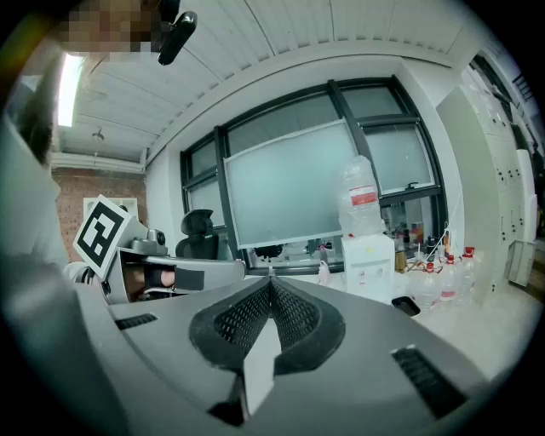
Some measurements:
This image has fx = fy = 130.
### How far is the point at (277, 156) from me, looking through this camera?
The depth is 4.6 feet.

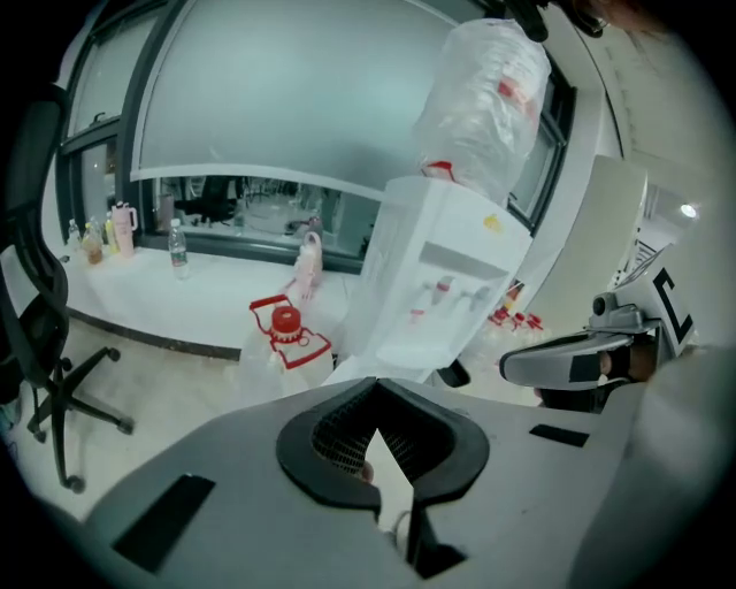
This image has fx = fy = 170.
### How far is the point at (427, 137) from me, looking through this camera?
The depth is 0.9 feet.

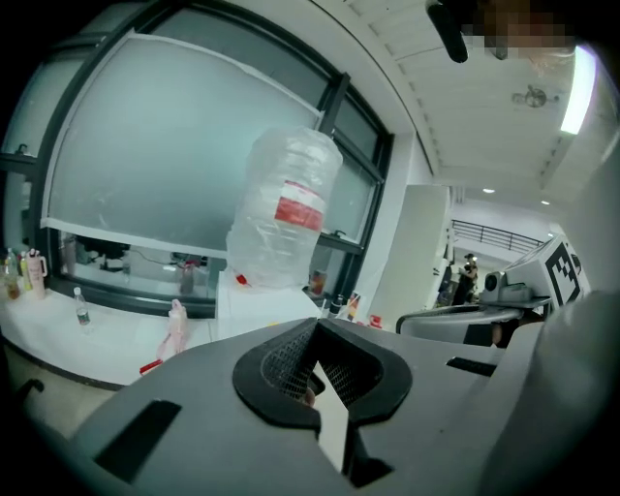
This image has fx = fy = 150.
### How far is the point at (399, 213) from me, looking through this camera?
The depth is 4.2 feet.

